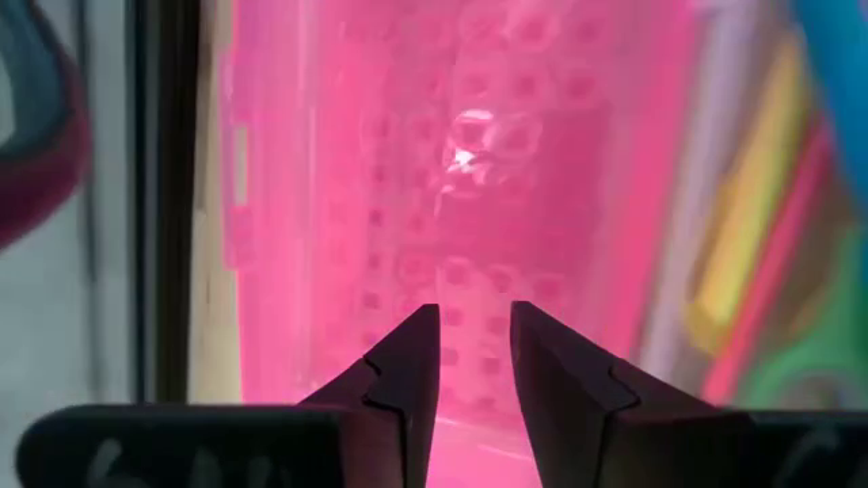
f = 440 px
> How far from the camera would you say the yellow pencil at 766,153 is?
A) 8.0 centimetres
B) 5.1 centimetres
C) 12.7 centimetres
C
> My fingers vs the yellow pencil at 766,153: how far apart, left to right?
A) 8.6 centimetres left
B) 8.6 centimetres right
B
